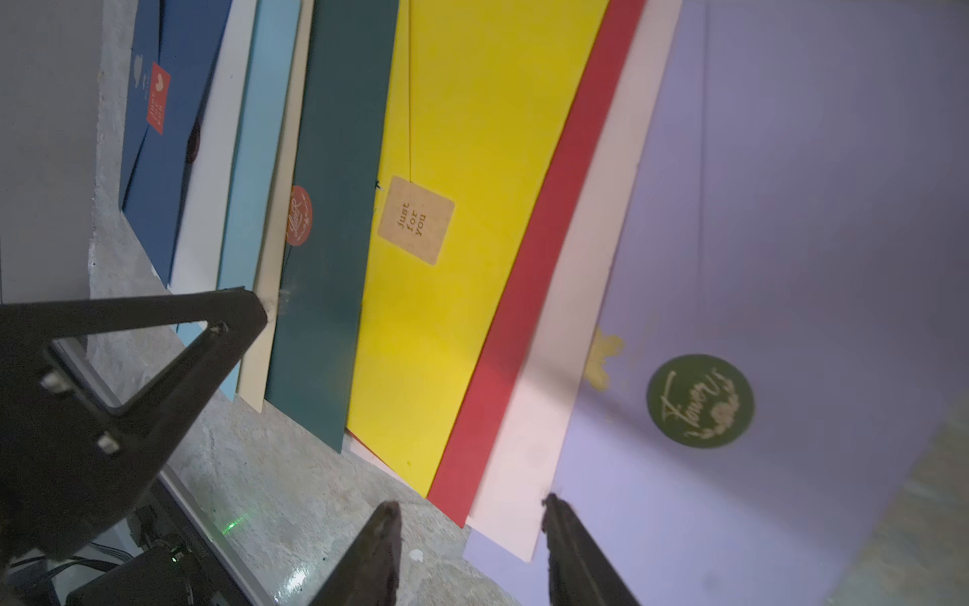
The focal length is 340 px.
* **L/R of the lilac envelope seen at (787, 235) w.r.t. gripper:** right
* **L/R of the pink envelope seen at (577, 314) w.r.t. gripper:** right
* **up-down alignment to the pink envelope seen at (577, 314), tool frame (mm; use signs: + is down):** -31
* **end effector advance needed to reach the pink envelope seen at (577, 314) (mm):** 57
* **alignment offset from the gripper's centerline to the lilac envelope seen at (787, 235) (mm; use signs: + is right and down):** 95, -64
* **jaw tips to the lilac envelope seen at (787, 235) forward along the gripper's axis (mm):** 40
